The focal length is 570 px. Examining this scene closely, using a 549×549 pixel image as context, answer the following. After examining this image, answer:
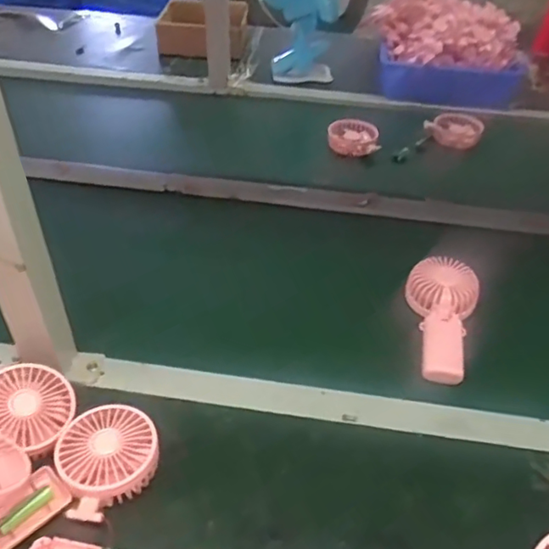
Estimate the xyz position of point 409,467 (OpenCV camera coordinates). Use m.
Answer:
(0.127, 0.183, 0.544)

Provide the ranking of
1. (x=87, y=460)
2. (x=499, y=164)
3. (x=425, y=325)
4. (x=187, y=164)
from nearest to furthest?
(x=87, y=460), (x=425, y=325), (x=187, y=164), (x=499, y=164)

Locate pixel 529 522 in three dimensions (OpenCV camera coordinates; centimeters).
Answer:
(22.2, 21.6, 50.2)

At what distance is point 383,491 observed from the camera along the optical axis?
0.53m

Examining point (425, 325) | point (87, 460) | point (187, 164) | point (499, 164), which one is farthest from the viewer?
point (499, 164)

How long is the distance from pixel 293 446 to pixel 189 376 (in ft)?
0.47

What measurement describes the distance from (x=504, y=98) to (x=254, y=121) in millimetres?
536

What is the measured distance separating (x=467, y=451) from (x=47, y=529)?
0.39 m

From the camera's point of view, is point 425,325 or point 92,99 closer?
point 425,325

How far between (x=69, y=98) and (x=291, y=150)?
1.820 feet

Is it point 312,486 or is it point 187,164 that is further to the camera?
point 187,164

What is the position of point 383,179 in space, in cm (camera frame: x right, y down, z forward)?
(19.4, -17.0, 102.6)

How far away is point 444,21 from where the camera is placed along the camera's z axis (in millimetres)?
1206

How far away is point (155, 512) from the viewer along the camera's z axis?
50.7 cm

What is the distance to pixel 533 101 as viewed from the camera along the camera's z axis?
1.28 metres

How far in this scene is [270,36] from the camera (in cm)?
148.0

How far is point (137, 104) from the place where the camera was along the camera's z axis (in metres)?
1.27

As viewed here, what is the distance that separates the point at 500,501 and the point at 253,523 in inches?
8.83

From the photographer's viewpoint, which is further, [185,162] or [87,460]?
[185,162]

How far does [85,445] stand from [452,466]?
1.121 feet

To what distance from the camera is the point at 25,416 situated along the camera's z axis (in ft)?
1.74

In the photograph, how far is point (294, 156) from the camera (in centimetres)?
109.6

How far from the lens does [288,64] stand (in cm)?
128.0
